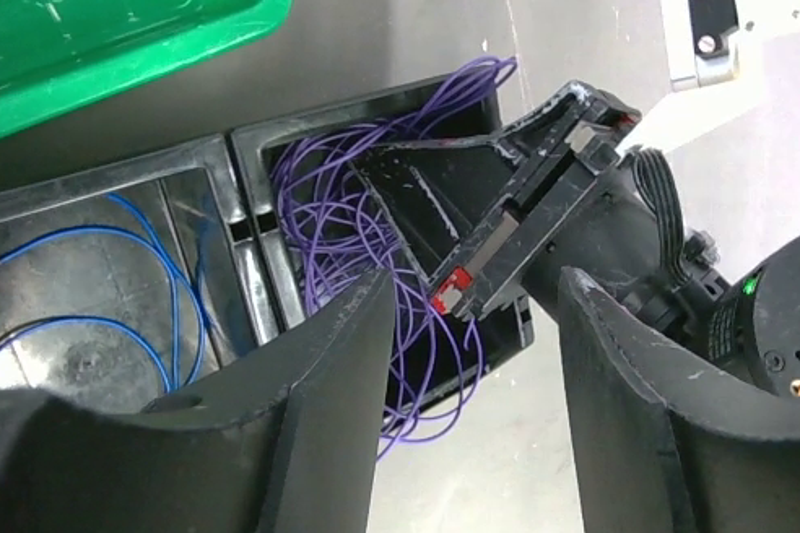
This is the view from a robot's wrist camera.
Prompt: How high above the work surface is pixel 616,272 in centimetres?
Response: It's 16 cm up.

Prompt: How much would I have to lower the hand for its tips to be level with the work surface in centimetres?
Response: The drop is 19 cm.

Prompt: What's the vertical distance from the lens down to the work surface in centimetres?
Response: It's 30 cm up.

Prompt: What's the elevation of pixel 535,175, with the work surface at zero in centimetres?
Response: It's 13 cm up.

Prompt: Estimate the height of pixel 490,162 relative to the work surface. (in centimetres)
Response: It's 10 cm up.

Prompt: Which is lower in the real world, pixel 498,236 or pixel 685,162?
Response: Pixel 685,162 is lower.

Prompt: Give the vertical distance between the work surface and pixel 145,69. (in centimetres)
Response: It's 6 cm up.

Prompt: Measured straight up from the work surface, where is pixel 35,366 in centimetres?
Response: Its height is 0 cm.

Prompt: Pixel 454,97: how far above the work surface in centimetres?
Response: It's 7 cm up.

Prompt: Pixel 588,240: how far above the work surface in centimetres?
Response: It's 15 cm up.

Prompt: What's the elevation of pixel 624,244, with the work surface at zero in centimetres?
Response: Its height is 16 cm.

